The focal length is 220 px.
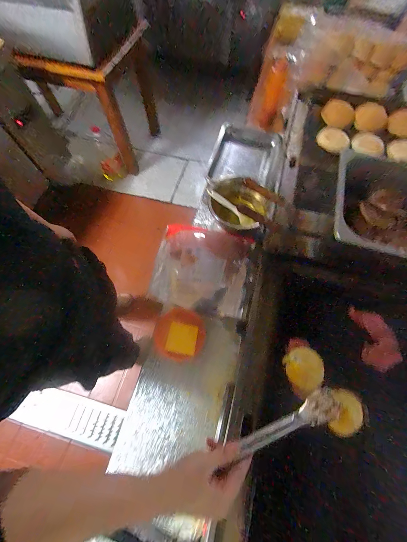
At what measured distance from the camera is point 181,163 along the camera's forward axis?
1.830 meters

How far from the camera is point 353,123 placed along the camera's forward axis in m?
0.812

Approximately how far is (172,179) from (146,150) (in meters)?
0.335

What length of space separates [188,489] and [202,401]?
0.270 m

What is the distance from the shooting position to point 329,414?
15.23 inches

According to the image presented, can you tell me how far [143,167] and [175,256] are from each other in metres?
1.437

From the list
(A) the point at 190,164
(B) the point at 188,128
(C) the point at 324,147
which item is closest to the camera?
(C) the point at 324,147

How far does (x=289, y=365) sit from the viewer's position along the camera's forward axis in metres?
0.469

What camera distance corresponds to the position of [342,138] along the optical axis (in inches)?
27.50

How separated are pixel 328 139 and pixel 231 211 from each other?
1.298ft

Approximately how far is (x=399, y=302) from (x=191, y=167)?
1.680 metres

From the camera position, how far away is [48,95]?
141.6cm

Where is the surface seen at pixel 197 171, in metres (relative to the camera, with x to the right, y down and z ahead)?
(-0.045, -0.811, 1.781)

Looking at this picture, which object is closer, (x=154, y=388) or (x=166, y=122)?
(x=154, y=388)

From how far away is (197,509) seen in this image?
30.7cm

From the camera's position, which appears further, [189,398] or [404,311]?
[189,398]

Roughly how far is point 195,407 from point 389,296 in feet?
1.784

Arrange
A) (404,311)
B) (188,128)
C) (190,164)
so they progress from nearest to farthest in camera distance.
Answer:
(404,311), (188,128), (190,164)

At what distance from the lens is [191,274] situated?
0.710 meters

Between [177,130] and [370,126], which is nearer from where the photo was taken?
[370,126]

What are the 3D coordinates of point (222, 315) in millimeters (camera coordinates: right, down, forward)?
(58, 136, 673)

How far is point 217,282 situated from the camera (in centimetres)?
69.3

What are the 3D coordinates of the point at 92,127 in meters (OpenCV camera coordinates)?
(-0.773, -0.999, 1.519)
